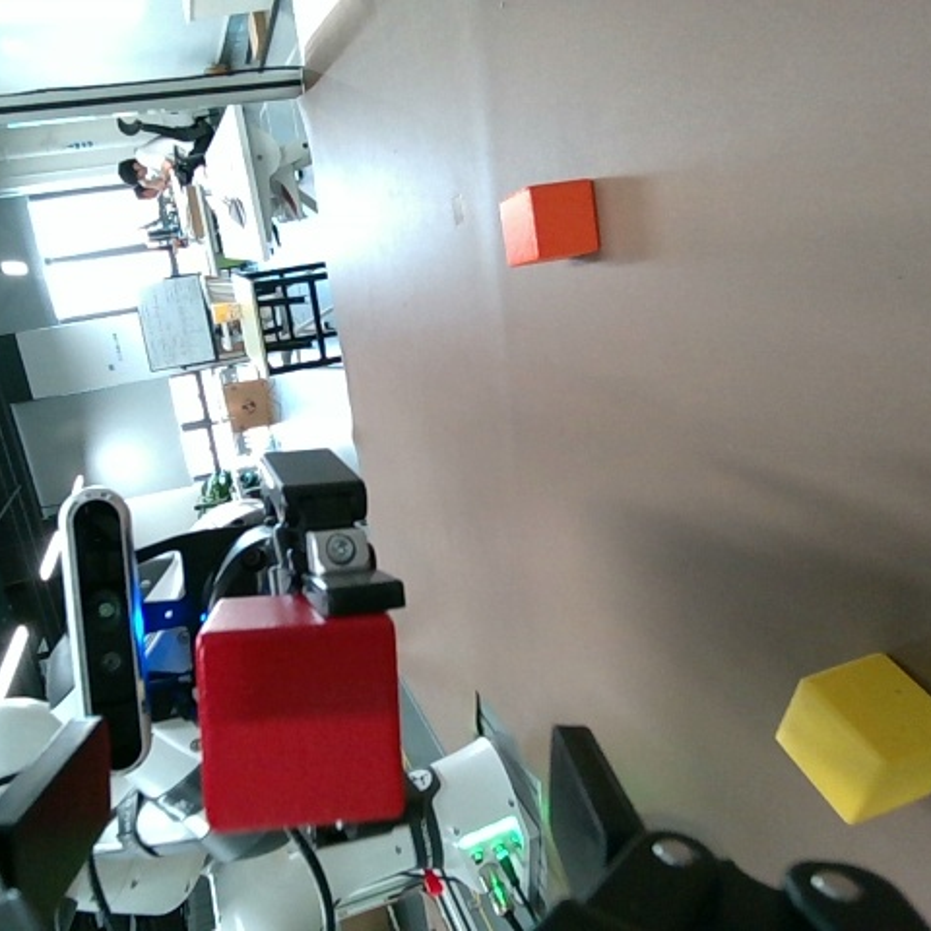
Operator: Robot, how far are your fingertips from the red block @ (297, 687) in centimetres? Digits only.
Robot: 3.7
